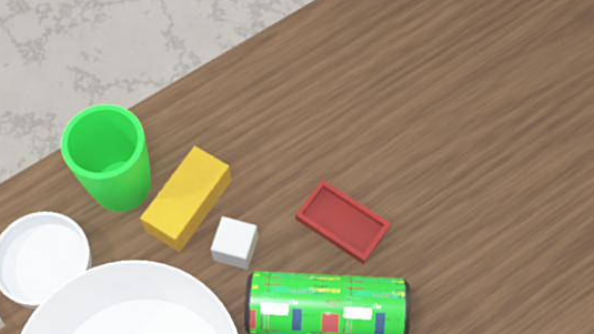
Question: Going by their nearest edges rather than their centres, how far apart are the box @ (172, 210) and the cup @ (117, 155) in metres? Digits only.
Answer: 0.015

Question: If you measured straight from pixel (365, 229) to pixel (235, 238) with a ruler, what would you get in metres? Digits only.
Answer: 0.118

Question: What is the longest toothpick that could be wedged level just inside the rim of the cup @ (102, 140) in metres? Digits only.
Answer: 0.059

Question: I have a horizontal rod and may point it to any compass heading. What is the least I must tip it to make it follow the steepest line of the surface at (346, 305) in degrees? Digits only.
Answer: 12

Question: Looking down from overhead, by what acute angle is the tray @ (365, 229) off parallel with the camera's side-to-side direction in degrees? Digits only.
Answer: 35

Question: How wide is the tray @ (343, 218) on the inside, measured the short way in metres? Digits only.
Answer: 0.034

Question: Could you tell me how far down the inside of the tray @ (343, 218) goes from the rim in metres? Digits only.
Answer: 0.008

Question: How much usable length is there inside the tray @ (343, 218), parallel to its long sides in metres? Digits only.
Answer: 0.066

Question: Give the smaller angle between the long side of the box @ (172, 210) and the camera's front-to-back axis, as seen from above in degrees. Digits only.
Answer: 33

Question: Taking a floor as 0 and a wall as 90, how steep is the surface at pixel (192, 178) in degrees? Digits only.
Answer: 0

